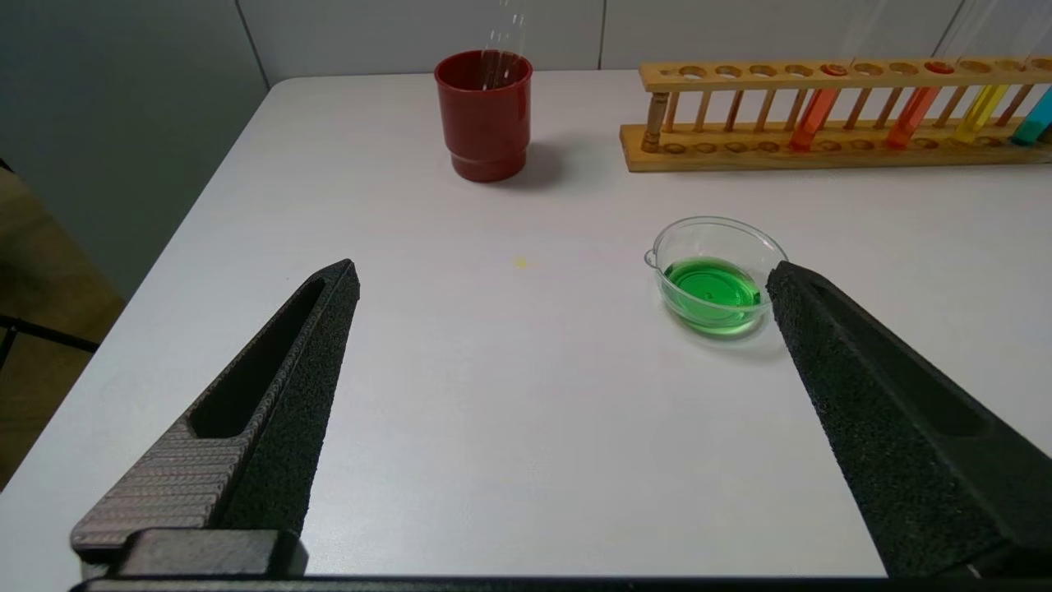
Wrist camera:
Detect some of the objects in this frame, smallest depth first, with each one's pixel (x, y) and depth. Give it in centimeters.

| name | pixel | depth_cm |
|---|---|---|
| glass dish | [712, 272] | 39.3 |
| red cup | [484, 97] | 41.7 |
| test tube | [943, 62] | 43.9 |
| test tube | [821, 102] | 45.3 |
| test tube | [968, 129] | 48.0 |
| wooden test tube rack | [702, 116] | 48.1 |

